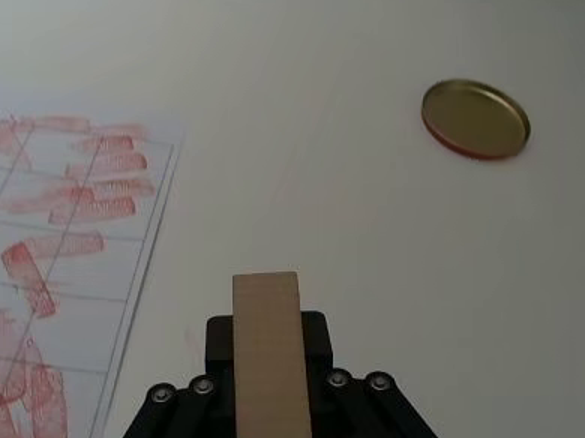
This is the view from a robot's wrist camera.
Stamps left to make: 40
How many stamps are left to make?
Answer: There are 40 stamps left to make.
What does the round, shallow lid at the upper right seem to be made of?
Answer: Thin metal
Estimate the camera's range to the flat brass-coloured disc at (476, 117).
Answer: 35.9 centimetres
What depth does the camera see the spot at pixel (213, 84) at?
Answer: 35.0 centimetres
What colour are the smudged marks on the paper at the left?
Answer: The smudged marks are a pinkish red.
please estimate depth for the spot at pixel (213, 26)
Answer: 38.2 centimetres
Tell me which of the spot at pixel (248, 372) and the spot at pixel (168, 98) is more distant from the lens.
Answer: the spot at pixel (168, 98)
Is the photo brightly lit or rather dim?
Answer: The photo is rather dim, with soft, greyish light.
